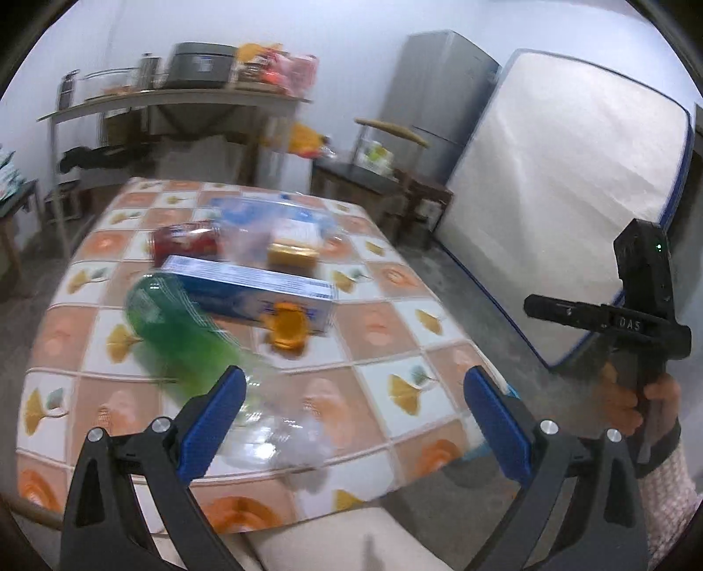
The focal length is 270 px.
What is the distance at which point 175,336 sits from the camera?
17.5 centimetres

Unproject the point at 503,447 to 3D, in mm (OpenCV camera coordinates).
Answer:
(51, 51, 69)

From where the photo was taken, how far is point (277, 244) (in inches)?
13.84

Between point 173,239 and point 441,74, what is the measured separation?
1.992m

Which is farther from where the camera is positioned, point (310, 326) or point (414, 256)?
point (414, 256)

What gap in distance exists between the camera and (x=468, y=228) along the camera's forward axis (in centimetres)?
167.6

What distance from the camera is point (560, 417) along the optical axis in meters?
0.900

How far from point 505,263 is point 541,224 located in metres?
0.330

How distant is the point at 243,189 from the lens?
0.586 metres

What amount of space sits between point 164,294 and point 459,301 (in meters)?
1.418

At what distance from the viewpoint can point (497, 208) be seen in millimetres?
1466

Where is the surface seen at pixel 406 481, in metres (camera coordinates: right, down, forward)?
(0.050, 0.170, 0.199)

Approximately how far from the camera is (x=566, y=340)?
42.36 inches

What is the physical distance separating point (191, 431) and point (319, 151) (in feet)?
6.812

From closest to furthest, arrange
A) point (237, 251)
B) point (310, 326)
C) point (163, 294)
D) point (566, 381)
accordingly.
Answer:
1. point (163, 294)
2. point (310, 326)
3. point (237, 251)
4. point (566, 381)

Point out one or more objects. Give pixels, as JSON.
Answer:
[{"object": "pink-and-white knitted sleeve", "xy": [668, 492]}]

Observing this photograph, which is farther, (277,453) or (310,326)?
(310,326)

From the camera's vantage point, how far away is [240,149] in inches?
51.26
